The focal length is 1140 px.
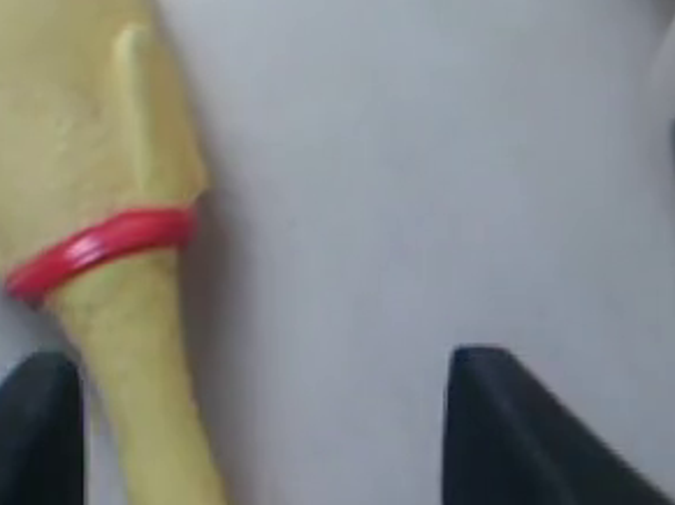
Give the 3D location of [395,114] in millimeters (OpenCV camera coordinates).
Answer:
(18, -43, 356)

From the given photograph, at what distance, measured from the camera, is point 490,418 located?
0.331ft

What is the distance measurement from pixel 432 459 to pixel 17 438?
25.1cm

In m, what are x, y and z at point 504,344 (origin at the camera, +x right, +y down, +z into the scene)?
(0.048, 0.026, 0.343)

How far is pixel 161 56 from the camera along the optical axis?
1.031 ft

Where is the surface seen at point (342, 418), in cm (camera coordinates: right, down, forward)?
(0.1, 4.8, 34.2)

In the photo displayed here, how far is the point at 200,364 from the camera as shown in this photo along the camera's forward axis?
0.34 m

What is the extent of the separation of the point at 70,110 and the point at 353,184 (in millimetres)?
97

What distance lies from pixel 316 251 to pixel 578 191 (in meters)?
0.08

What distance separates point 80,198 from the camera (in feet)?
0.96

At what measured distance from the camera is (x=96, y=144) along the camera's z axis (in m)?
0.29

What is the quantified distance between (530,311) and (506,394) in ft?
0.80

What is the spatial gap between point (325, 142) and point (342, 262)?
0.04m

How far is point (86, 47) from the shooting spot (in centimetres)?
29.6

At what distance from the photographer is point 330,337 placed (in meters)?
0.34

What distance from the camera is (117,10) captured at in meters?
0.31

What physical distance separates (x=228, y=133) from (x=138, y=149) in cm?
6.0

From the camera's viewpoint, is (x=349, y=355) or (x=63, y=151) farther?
(x=349, y=355)

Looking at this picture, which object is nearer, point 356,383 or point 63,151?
point 63,151

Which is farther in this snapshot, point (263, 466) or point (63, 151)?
point (263, 466)

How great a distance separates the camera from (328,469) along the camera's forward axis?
1.114ft
